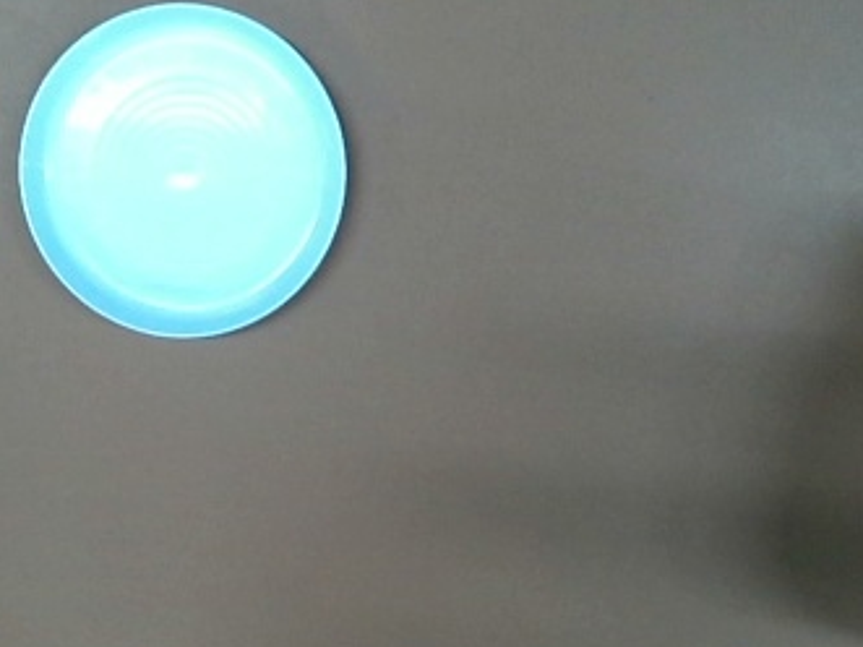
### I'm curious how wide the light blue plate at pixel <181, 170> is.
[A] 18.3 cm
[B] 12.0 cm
A

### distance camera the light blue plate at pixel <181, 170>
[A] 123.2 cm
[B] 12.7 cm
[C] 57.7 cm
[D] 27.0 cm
C

